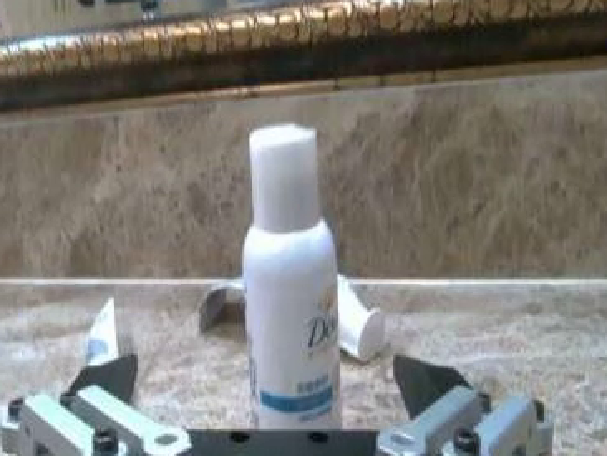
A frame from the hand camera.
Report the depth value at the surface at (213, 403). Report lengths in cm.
Its depth is about 33.2 cm.
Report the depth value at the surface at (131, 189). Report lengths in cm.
Its depth is about 48.3 cm.
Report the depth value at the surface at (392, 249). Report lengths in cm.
Its depth is about 45.5 cm.
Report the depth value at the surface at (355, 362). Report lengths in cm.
Its depth is about 36.3 cm.
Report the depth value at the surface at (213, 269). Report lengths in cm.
Its depth is about 48.2 cm.
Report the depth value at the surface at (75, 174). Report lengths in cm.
Its depth is about 48.9 cm.
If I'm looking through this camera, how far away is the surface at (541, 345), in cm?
About 36.7 cm.
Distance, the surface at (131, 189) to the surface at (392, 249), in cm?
It comes to 23.5 cm.
